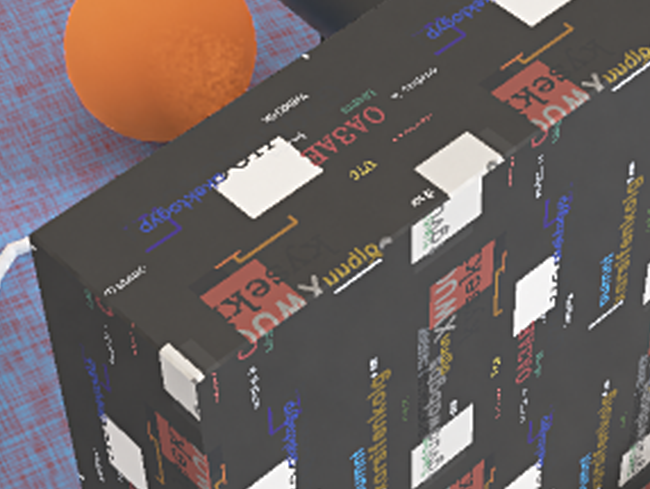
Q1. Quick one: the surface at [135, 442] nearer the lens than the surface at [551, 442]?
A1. yep

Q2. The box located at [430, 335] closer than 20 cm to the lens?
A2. nope

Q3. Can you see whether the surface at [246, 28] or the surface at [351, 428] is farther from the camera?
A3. the surface at [246, 28]

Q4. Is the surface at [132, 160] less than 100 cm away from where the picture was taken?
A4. yep

